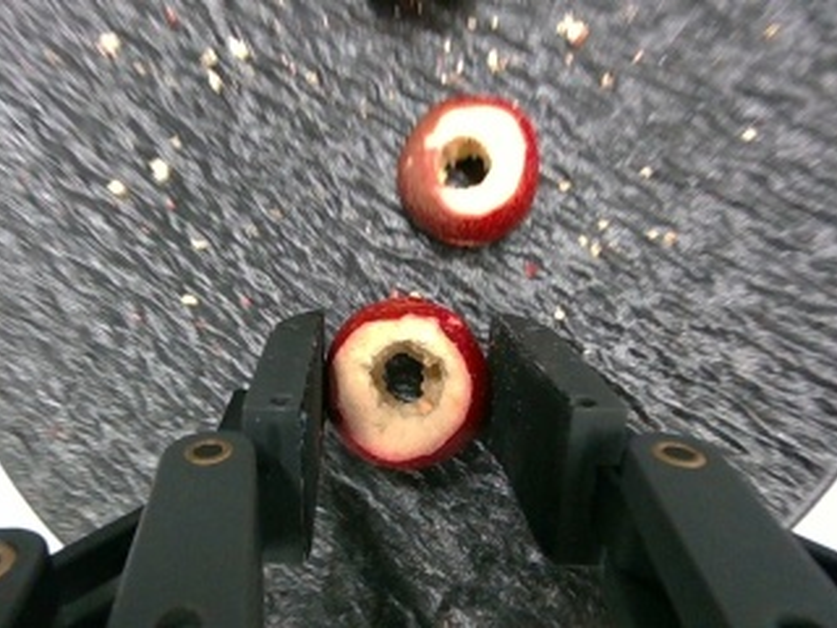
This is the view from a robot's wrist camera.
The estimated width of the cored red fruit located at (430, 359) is 1.0 inches.
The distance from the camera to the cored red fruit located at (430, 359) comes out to 3.6 inches.
